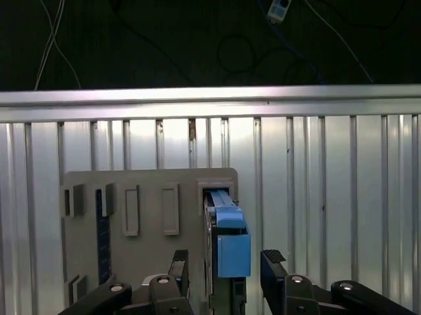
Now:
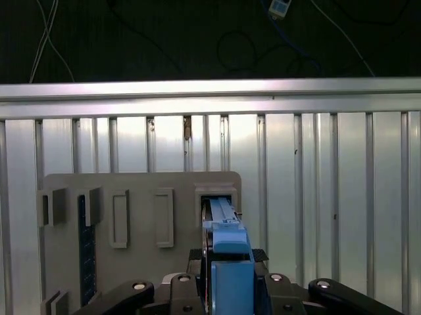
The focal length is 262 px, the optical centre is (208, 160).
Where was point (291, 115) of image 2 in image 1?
[284, 118]
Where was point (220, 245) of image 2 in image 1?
[222, 221]
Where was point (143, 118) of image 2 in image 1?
[153, 121]
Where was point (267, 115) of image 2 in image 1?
[262, 118]
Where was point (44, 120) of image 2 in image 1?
[65, 122]
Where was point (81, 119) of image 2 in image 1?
[98, 122]
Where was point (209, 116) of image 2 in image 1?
[211, 119]
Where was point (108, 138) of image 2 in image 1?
[122, 138]
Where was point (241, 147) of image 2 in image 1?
[239, 146]
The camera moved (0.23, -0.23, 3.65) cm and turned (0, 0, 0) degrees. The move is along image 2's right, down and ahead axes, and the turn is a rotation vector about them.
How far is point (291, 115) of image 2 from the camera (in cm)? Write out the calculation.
In image 1: (284, 118)
Lens distortion: small
With the camera's turn undone = (284, 118) rotated by (0, 0, 0) degrees = (284, 118)
Shift in x = 284 - 291 = -7 px, too small to triangulate
Estimated depth ≈ 28.3 cm
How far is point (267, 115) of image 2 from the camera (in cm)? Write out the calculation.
In image 1: (262, 118)
Lens distortion: small
With the camera's turn undone = (262, 118) rotated by (0, 0, 0) degrees = (262, 118)
Shift in x = 262 - 267 = -5 px, too small to triangulate
Estimated depth ≈ 28.3 cm
